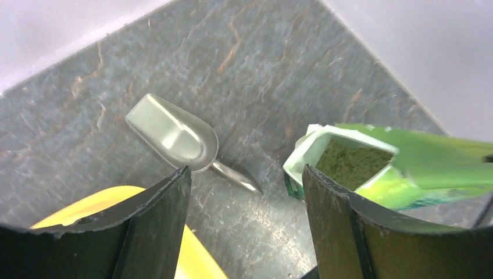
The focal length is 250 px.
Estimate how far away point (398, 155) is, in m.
0.211
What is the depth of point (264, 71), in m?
0.476
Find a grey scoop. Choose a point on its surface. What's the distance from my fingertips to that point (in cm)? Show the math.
Where the fingertips would meet: pixel (247, 171), depth: about 14.9 cm
Grey scoop: pixel (173, 131), depth: about 41.5 cm
Ahead = object depth - fingertip depth = 41.5 - 14.9 = 26.6 cm
Right of the fingertips: about -12.5 cm
Down from the fingertips: about -3.4 cm
Distance = sqrt(ahead^2 + right^2 + down^2) = sqrt(26.6^2 + (-12.5)^2 + (-3.4)^2) = 29.6 cm
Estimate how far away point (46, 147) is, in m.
0.372
